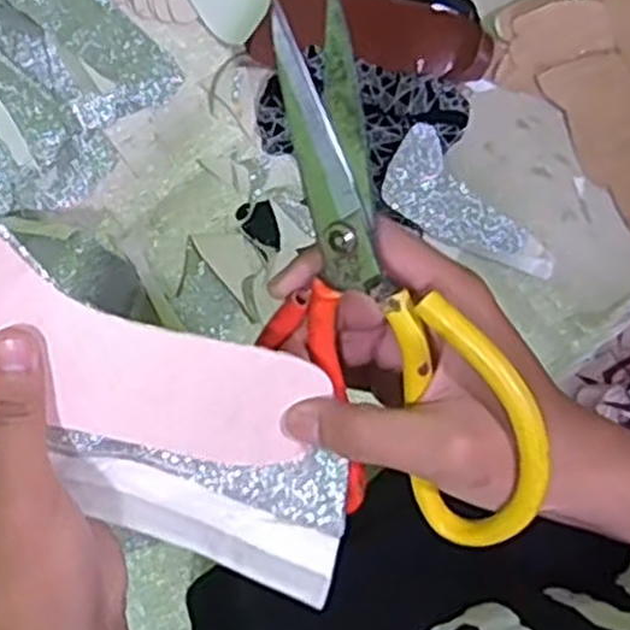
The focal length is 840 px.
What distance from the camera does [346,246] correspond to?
31.2 cm

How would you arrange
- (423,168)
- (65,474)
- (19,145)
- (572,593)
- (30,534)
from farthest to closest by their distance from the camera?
1. (423,168)
2. (19,145)
3. (572,593)
4. (65,474)
5. (30,534)

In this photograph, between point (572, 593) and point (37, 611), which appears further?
point (572, 593)

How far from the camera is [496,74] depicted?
2.512 feet

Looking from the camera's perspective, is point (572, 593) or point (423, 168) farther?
point (423, 168)

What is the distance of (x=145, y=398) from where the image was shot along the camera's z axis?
12.47 inches

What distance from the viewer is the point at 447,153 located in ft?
2.431

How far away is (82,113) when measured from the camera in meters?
0.692

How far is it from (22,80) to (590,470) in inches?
21.56

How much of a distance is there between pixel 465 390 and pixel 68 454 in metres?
0.152

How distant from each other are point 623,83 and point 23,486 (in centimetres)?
64.6

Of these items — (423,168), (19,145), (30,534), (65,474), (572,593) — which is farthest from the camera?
(423,168)

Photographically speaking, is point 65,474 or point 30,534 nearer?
point 30,534

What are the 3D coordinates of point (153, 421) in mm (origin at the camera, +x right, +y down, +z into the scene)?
(-63, 41, 322)

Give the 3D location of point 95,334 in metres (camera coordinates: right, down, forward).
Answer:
(-0.080, 0.007, 0.301)

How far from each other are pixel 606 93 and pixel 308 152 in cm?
53.2

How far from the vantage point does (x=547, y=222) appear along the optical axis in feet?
2.519

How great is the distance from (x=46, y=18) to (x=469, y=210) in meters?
0.399

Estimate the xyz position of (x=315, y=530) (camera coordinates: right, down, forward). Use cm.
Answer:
(-0.1, 8.7, 34.9)

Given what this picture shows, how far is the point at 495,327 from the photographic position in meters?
0.329

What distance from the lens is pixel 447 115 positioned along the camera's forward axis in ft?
2.406

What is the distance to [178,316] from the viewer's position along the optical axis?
68.5 centimetres

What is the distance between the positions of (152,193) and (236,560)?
430 millimetres
